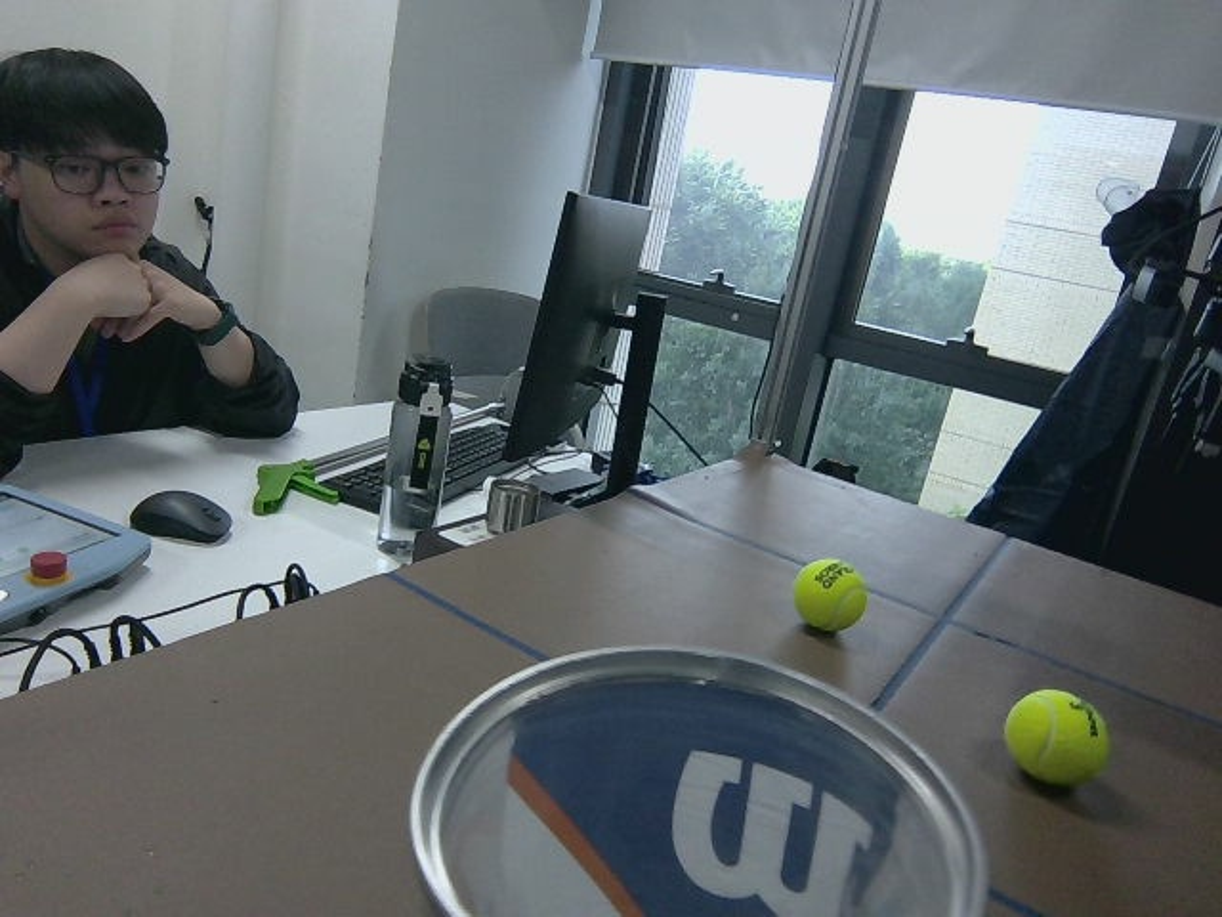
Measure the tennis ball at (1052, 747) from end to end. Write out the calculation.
True span ≈ 6.5 cm
Opposite edges: (1037, 779), (1077, 698)
Span in pixels = sqrt((1077 - 1037)^2 + (779 - 698)^2) = 90 px
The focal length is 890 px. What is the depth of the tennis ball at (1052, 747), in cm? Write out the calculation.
Distance from the camera = focal length * true span / span in pixels = 890 * 6.5 / 90 = 64.3 cm
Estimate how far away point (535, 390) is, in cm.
102.9
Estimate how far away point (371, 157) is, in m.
2.24
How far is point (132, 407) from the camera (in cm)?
129.3
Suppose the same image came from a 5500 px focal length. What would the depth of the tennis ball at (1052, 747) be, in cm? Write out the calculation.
Distance from the camera = focal length * true span / span in pixels = 5500 * 6.5 / 90 = 397.2 cm
